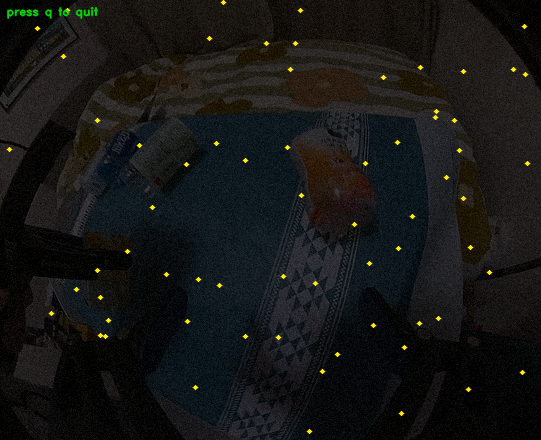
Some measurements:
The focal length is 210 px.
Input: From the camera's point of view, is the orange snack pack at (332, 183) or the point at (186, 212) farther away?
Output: The point at (186, 212)
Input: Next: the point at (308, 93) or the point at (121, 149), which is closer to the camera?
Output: The point at (121, 149)
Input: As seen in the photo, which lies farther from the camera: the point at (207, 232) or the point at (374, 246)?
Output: The point at (207, 232)
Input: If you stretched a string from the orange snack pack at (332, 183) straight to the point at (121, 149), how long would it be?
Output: 33.6 cm
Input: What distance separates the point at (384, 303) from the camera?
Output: 8.7 cm
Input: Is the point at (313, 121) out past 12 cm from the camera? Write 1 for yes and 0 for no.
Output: 1
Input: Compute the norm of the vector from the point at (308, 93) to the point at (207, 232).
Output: 58.0 cm
